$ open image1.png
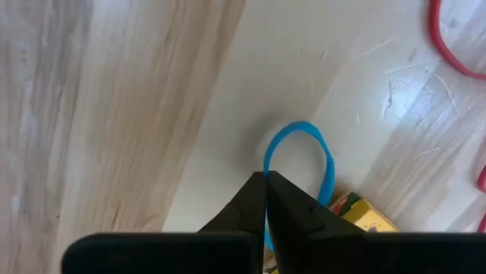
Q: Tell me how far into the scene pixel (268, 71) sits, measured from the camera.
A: 0.094 m.
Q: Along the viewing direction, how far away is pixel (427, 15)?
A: 0.095 m.
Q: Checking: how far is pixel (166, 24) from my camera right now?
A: 0.081 m.
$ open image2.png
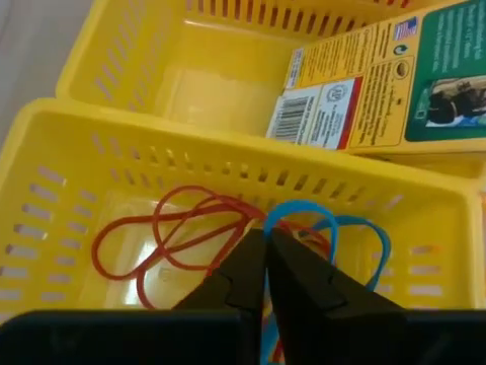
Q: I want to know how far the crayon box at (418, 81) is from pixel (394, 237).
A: 0.061 m.
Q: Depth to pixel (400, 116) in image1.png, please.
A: 0.115 m.
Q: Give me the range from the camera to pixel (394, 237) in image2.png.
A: 0.133 m.
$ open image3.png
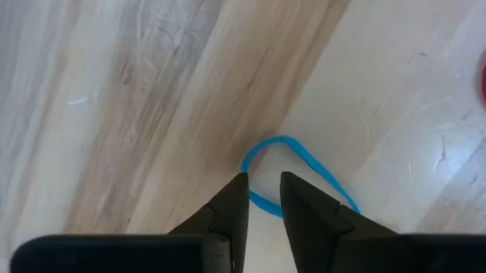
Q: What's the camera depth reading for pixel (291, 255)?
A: 0.132 m.
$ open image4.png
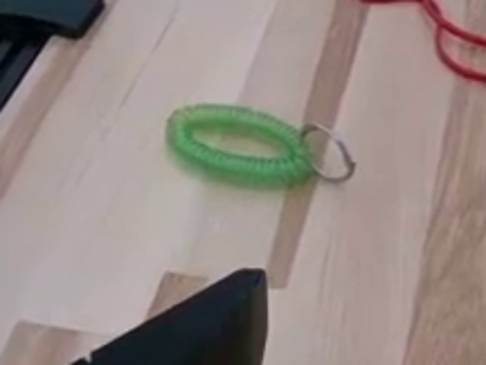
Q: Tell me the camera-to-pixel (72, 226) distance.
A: 0.285 m.
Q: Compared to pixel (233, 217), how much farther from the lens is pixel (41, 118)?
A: 0.051 m.
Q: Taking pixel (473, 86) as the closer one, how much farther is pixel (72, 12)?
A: 0.065 m.
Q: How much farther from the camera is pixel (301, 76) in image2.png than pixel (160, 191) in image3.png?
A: 0.049 m.
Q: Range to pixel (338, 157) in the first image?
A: 0.119 m.
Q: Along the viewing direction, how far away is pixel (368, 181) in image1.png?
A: 0.129 m.
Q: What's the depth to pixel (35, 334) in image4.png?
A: 0.261 m.
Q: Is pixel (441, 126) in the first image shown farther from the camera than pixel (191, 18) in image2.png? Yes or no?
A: No.
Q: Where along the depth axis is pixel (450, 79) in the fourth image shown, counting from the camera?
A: 0.293 m.
